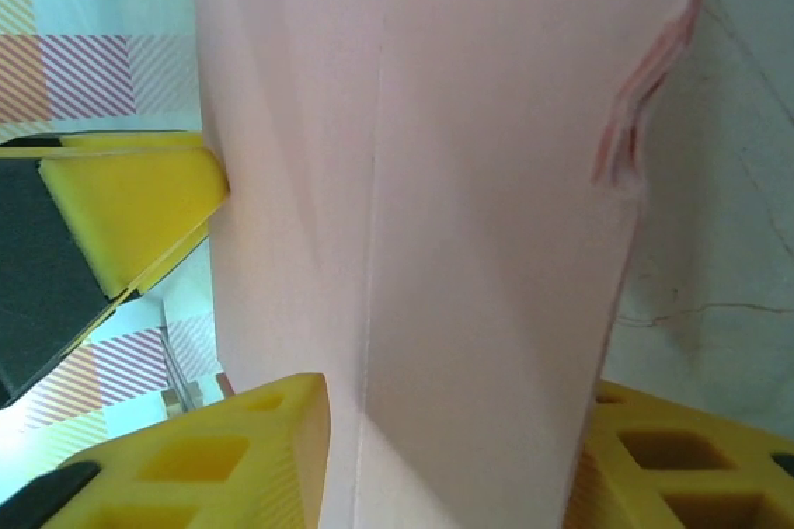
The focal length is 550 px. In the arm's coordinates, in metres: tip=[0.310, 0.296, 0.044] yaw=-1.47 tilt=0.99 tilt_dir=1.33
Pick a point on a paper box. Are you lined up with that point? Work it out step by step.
Paper box: pixel (470, 136)
Going straight down, the gripper lands at: (430, 402)
Offset right in the picture: about 0.020 m
Offset up in the picture: about 0.046 m
Picture right, in the arm's axes = (cos(yaw), sin(yaw)) = (cos(-1.47), sin(-1.47)) = (0.101, -0.995)
Picture up, in the arm's axes = (-sin(yaw), cos(yaw)) = (0.995, 0.101)
Move = offset right * picture right + offset up * picture up = 0.020 * (0.101, -0.995) + 0.046 * (0.995, 0.101) = (0.048, -0.015) m
Target = tip + move = (0.310, 0.296) + (0.048, -0.015) = (0.358, 0.281) m
Distance to move = sqrt(0.048^2 + (-0.015)^2) = 0.050 m
Lined up (within 0.02 m)? 0.050 >= 0.02, so no
